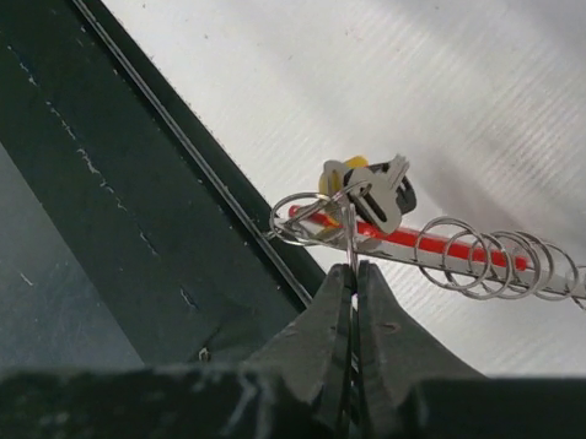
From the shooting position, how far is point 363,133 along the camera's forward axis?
0.953 feet

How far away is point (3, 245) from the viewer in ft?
1.557

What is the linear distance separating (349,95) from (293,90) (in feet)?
0.121

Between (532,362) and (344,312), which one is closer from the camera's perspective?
(344,312)

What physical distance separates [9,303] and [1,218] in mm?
72

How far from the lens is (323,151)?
0.304 m

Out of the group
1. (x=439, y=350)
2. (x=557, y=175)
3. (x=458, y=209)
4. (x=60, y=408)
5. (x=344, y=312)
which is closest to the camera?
(x=60, y=408)

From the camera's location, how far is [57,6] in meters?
0.413

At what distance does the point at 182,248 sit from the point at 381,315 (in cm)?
28.2

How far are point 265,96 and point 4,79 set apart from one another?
252 mm

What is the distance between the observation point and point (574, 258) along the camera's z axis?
0.238 m

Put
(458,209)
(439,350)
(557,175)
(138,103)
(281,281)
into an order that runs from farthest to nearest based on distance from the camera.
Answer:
(138,103), (281,281), (458,209), (557,175), (439,350)

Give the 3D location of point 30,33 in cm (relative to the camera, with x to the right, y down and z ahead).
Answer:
(-19.9, -14.3, 43.1)

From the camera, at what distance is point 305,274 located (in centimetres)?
32.5

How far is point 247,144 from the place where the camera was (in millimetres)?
331

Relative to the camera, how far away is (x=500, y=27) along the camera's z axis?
0.809ft

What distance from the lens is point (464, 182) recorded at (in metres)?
0.262

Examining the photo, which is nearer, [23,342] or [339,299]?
[339,299]

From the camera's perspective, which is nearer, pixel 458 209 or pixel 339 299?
pixel 339 299

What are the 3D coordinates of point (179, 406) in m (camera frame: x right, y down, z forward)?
(-0.007, 0.011, 0.033)

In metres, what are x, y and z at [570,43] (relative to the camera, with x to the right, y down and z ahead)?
(0.129, -0.082, 0.231)

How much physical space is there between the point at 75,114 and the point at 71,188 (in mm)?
55

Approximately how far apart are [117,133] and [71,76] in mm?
62
